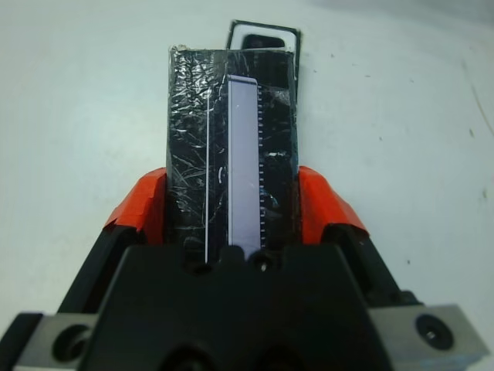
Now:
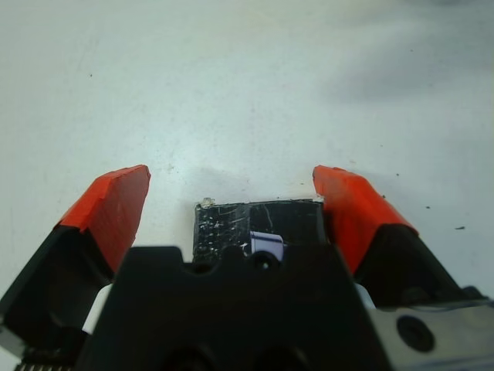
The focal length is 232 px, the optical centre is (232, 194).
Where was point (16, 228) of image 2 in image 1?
[44, 27]
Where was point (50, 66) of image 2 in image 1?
out of view
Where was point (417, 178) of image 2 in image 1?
[349, 50]
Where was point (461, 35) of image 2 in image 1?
out of view
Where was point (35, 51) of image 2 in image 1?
out of view
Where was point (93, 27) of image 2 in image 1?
out of view
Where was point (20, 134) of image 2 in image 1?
out of view
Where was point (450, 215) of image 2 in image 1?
[362, 68]
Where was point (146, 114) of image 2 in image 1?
out of view
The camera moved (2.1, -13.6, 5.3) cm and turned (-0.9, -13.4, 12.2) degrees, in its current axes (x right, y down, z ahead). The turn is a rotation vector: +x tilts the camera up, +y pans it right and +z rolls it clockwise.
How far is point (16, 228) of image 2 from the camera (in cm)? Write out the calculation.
In image 1: (44, 27)
Lens distortion: too large to triangulate
Estimated depth ≈ 16.6 cm
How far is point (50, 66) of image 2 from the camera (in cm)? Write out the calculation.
In image 1: out of view, so can't triangulate
Estimated depth ≈ 20.9 cm
